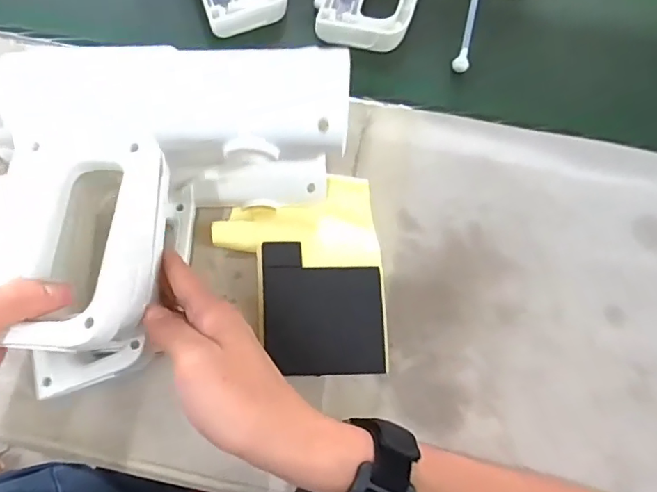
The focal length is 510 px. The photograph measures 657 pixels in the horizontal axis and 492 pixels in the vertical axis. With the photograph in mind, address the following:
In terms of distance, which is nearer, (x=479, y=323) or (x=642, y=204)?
(x=479, y=323)

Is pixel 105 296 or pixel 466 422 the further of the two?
pixel 466 422

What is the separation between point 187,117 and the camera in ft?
0.92

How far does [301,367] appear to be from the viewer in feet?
1.25

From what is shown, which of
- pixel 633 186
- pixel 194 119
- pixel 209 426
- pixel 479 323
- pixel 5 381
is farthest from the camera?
pixel 633 186

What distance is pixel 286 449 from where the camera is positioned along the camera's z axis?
248mm

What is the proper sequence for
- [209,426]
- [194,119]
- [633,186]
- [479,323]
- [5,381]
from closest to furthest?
[209,426], [194,119], [5,381], [479,323], [633,186]

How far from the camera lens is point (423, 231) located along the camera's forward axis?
0.44 m

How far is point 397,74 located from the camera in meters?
0.53

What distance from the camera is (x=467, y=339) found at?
42.1cm

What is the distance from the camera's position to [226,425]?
0.24 meters

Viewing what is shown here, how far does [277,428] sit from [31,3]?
0.53m

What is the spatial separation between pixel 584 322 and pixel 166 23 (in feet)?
1.57

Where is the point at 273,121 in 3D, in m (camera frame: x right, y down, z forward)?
(-0.032, -0.069, 0.282)

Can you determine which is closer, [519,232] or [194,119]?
[194,119]

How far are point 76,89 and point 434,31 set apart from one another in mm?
373

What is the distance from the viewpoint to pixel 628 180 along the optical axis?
47.4 centimetres

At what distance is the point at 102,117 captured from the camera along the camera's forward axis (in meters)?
0.28

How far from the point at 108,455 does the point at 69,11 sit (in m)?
0.45

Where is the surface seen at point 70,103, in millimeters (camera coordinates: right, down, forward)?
(-149, -82, 276)

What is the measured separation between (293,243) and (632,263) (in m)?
0.28

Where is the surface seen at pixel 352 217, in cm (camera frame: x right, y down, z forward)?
(1.8, -2.3, 43.4)

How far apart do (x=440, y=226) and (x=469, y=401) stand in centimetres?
14.0
